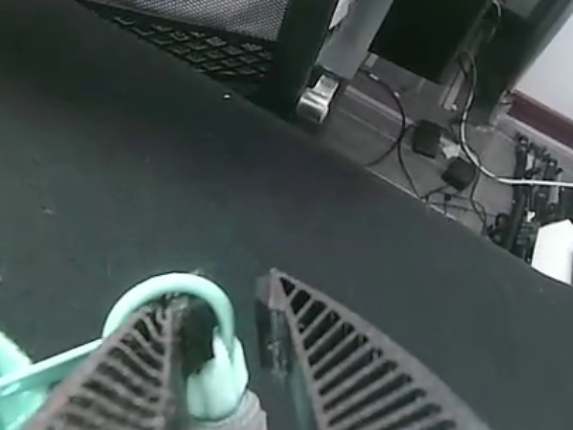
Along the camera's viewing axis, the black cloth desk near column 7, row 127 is 331 millimetres out.
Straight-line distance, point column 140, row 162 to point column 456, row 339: 189 millimetres.
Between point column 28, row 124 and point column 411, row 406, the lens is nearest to point column 411, row 406.
